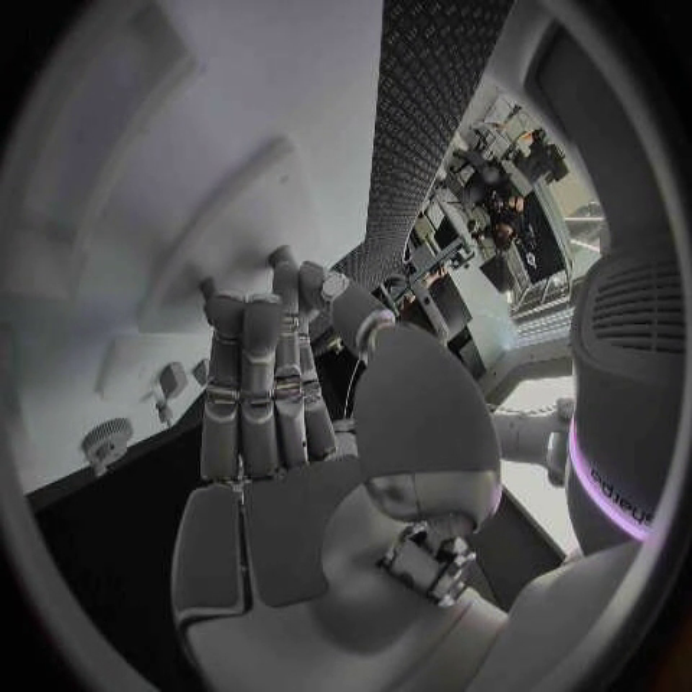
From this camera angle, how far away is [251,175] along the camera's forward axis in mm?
66

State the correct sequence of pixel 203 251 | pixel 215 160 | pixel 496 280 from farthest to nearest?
1. pixel 496 280
2. pixel 203 251
3. pixel 215 160

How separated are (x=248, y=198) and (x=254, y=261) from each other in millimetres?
42

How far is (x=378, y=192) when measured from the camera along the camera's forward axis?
6.07 inches

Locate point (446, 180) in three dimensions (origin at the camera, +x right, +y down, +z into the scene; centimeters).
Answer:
(108.7, -136.6, 156.5)

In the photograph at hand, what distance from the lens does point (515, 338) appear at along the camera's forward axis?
284.2 cm

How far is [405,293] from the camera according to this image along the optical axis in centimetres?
113.2

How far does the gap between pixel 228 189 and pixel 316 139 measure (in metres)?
0.044

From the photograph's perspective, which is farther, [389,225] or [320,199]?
[389,225]

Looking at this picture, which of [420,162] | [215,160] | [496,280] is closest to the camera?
[215,160]

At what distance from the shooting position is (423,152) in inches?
5.22

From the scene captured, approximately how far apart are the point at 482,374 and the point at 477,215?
8.192 ft

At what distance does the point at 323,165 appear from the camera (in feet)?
0.290

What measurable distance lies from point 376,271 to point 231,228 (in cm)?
35.8

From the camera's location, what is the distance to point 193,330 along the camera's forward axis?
0.120 metres

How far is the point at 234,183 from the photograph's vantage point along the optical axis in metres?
0.063

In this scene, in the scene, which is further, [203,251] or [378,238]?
[378,238]

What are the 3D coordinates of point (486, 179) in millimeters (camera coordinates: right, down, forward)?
(1569, -1436, 1451)

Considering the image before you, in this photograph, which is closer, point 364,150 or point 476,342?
point 364,150

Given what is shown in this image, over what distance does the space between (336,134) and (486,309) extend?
3.790m

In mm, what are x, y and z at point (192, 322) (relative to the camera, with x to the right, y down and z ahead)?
(-102, -13, 110)

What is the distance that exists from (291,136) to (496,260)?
3527 mm

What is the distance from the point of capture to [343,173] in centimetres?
10.4
